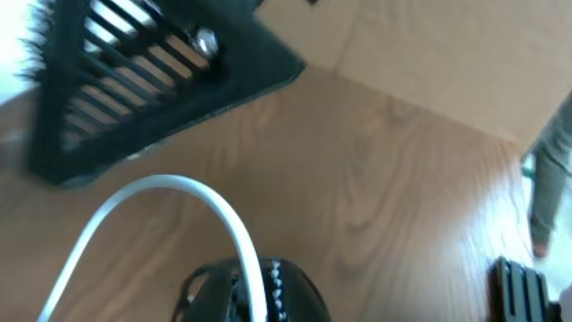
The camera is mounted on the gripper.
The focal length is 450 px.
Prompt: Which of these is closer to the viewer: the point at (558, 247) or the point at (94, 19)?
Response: point at (94, 19)

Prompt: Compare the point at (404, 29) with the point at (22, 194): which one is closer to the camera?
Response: point at (22, 194)

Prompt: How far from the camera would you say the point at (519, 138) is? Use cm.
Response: 91.1

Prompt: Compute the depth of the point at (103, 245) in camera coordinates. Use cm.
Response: 51.1

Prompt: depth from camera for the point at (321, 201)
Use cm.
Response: 65.7

